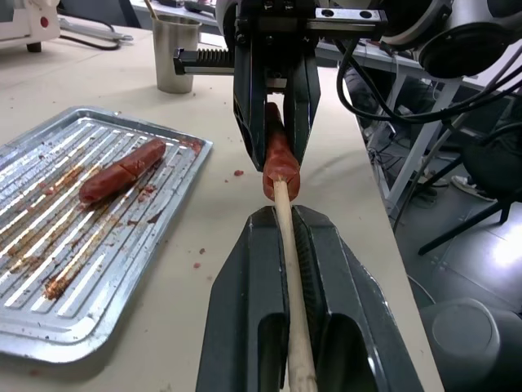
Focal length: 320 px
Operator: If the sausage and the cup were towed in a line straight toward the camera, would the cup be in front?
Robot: no
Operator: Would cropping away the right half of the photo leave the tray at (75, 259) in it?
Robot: yes
